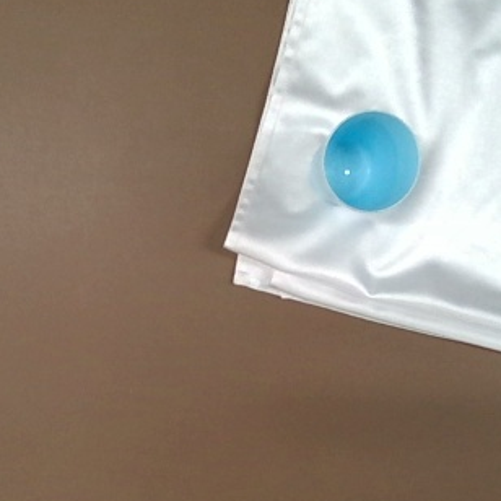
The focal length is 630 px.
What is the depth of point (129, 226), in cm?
57.5
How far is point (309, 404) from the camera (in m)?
0.59
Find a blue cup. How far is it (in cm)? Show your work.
Location: (370, 163)
Edge pixels: (337, 127), (406, 196)
Span in the image = sqrt((406 - 337)**2 + (196 - 127)**2) = 98 px
Actual span ~ 7.8 cm
Depth = focal length * actual span / span in the image = 630 * 7.8 / 98 = 50.1 cm
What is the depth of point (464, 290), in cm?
56.2
